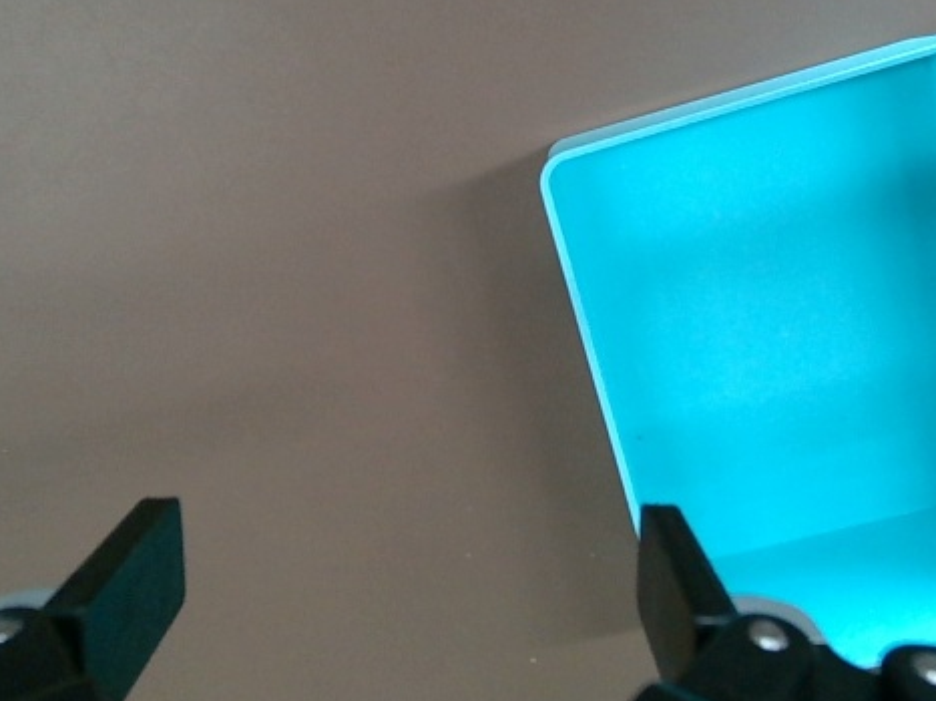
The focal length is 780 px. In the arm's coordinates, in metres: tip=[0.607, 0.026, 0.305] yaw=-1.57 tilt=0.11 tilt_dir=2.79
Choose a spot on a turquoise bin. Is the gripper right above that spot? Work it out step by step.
Turquoise bin: pixel (832, 264)
Where the gripper would land: (465, 224)
Gap right in the image ≈ 0.220 m
Gap up in the image ≈ -0.026 m
Image right, in the arm's axes = (cos(yaw), sin(yaw)) = (cos(-1.57), sin(-1.57)) = (0.001, -1.000)
Image up, in the arm's axes = (-sin(yaw), cos(yaw)) = (1.000, 0.001)
Move = gap right * image right + gap up * image up = 0.220 * (0.001, -1.000) + (-0.026) * (1.000, 0.001) = (-0.026, -0.220) m
Target = tip + move = (0.607, 0.026) + (-0.026, -0.220) = (0.581, -0.194) m
Distance to move = sqrt((-0.026)^2 + (-0.220)^2) = 0.222 m
Lined up (within 0.02 m)? 0.222 >= 0.02, so no
